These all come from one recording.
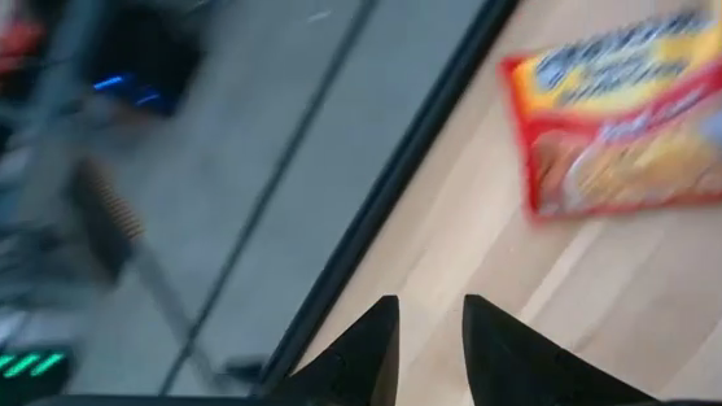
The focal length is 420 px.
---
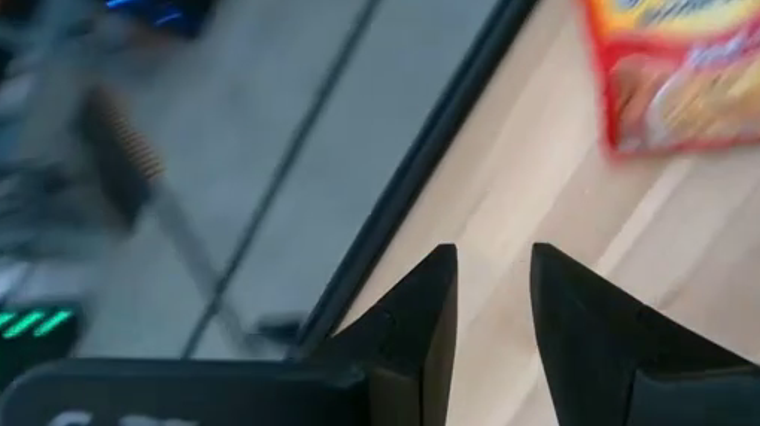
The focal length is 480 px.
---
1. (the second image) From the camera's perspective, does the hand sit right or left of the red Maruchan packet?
Left.
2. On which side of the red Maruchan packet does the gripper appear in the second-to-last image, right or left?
Left.
